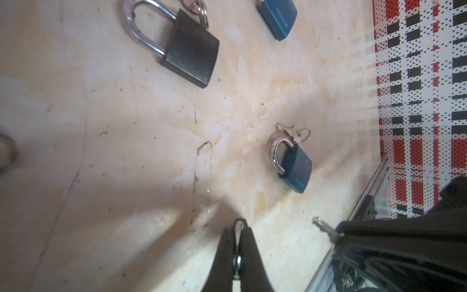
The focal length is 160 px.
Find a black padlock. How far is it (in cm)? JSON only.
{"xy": [188, 56], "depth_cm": 9.4}
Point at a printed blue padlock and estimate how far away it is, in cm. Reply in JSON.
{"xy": [294, 168], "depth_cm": 15.9}
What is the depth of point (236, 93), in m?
0.131
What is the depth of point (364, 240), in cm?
8.5
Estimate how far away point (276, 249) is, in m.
0.166
